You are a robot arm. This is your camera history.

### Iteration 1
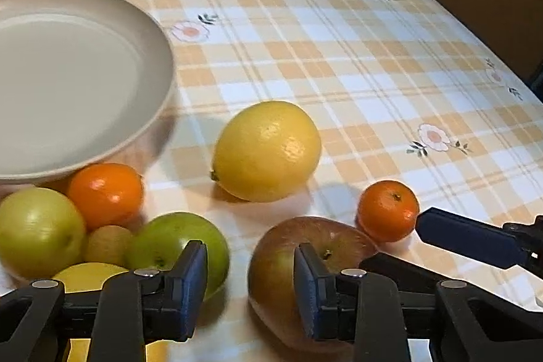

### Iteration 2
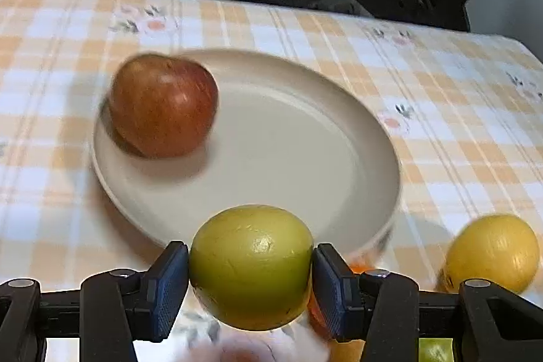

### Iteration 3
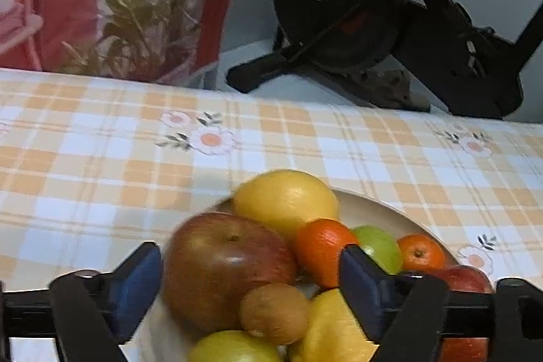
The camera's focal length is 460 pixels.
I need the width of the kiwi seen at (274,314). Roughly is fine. 1 in, roughly.
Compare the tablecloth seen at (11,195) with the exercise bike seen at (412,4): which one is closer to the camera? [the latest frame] The tablecloth sits closer.
